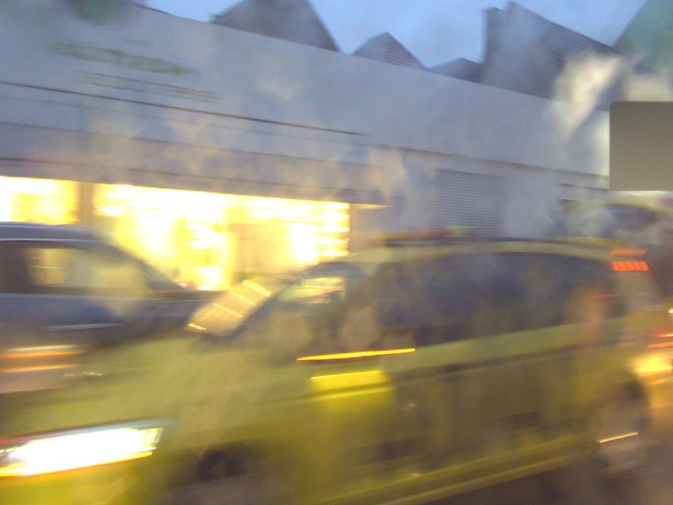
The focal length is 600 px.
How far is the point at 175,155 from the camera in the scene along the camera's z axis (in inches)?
328

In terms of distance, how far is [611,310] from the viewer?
416cm

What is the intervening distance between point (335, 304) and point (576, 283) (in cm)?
189

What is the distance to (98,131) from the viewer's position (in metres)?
7.94

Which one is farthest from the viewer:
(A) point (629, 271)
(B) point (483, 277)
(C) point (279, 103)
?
(C) point (279, 103)

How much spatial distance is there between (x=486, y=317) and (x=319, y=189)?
584cm

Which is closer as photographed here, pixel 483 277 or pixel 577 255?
pixel 483 277

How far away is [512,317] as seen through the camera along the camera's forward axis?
150 inches

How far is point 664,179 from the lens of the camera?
1550cm

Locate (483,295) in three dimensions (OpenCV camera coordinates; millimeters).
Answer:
(926, 263, 3716)

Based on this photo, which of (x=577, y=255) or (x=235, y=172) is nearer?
(x=577, y=255)

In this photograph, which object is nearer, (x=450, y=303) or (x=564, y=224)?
(x=450, y=303)

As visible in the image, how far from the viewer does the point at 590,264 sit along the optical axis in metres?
4.20

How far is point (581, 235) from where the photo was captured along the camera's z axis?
4249 mm

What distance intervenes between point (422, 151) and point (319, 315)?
28.6 feet

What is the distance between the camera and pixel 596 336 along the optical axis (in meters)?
3.89

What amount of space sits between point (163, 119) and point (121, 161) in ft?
2.89

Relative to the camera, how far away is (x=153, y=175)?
812 centimetres

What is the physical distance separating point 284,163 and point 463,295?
5.85 meters

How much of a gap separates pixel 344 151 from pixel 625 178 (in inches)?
323

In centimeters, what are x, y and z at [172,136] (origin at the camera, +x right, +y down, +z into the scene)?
(-220, -150, 837)

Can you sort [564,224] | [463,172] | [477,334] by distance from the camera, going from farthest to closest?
[463,172], [564,224], [477,334]

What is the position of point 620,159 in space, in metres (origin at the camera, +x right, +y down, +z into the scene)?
(6.78, -2.13, 13.74)
